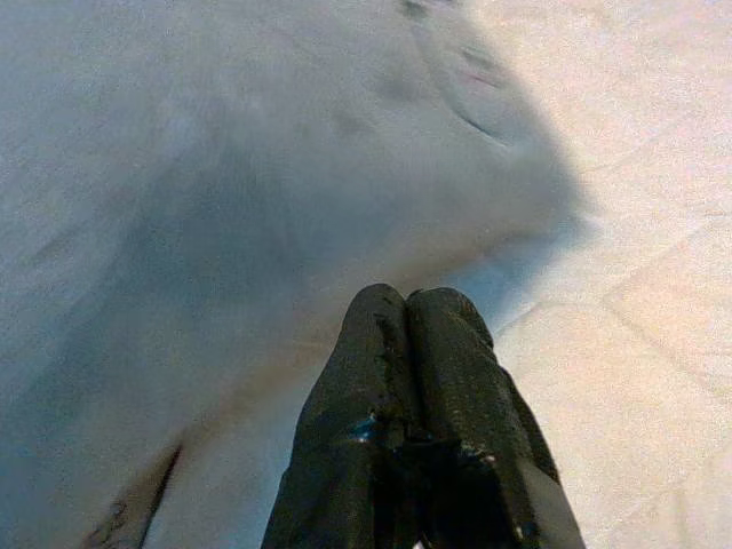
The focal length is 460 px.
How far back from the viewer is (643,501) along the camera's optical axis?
0.198 meters

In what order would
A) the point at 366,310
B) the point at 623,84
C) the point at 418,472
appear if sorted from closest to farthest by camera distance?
the point at 418,472 < the point at 366,310 < the point at 623,84

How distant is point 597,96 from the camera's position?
0.425 m

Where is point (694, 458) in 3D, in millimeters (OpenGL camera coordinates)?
(142, -79, -199)

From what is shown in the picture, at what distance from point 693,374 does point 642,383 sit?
2.3 centimetres

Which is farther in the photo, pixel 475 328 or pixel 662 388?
pixel 662 388

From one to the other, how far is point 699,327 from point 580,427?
8.2 cm

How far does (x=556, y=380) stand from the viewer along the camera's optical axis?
0.248 meters

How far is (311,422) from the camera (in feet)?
0.214

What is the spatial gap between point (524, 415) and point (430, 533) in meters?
0.021

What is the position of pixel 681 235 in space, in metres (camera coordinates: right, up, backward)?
(0.193, 0.024, -0.280)

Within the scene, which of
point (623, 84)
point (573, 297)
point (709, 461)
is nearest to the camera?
point (709, 461)

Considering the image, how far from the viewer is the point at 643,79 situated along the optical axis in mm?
418

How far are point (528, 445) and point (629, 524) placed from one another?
0.182 metres

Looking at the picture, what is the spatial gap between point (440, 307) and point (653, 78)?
45.2 cm

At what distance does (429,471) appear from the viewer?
61 millimetres

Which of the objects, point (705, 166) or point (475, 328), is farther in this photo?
point (705, 166)

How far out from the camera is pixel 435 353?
7.1cm

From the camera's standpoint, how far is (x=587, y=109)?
413 millimetres

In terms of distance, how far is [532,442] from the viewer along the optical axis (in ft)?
0.203

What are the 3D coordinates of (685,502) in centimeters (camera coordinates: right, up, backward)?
(13.2, -9.4, -19.1)

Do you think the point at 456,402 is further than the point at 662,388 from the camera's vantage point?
No

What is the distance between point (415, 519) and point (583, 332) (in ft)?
0.754
